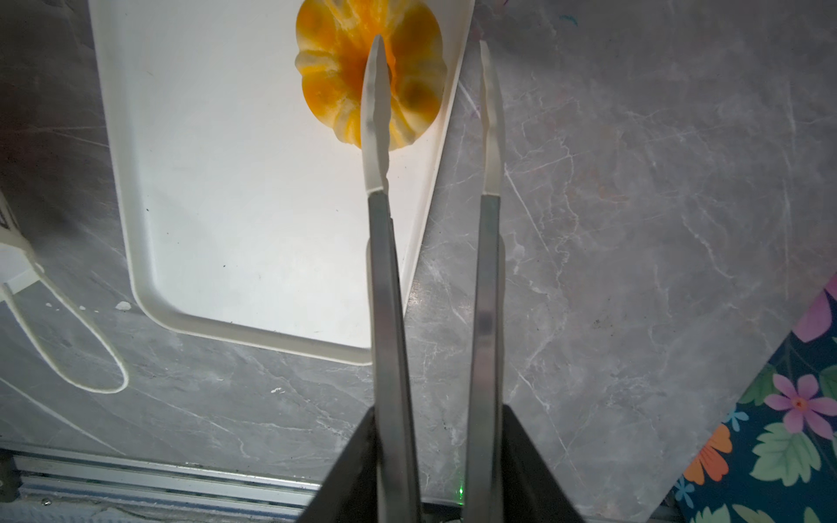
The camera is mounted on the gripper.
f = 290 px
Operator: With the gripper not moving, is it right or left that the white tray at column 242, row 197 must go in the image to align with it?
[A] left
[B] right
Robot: [B] right
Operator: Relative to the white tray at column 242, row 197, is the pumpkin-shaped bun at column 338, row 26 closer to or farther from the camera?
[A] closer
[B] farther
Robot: [A] closer
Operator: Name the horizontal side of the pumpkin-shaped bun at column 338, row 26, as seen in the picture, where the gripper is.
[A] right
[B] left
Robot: [A] right
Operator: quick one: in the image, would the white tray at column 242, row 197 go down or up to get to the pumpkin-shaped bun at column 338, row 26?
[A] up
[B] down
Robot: [A] up
